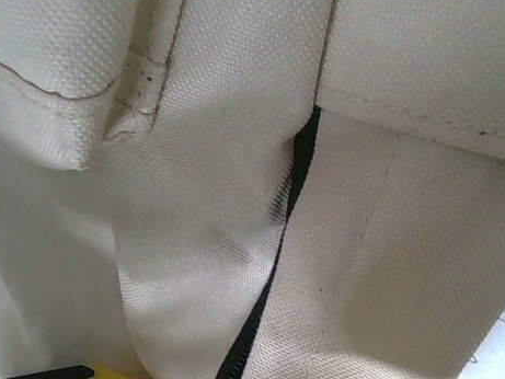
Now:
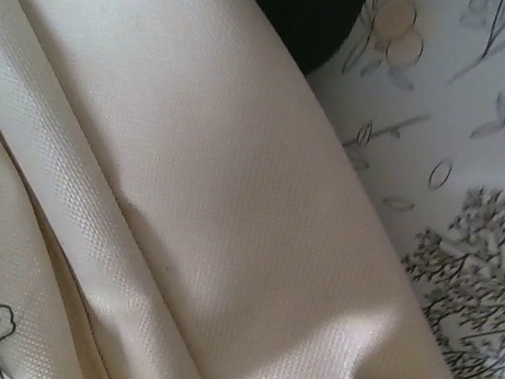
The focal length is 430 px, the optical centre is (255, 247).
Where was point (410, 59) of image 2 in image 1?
out of view
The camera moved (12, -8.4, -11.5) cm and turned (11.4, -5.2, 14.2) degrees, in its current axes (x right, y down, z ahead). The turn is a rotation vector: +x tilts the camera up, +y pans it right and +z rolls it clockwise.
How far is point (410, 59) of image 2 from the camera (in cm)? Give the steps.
In image 1: out of view, so can't triangulate
Depth by eye: about 9.8 cm
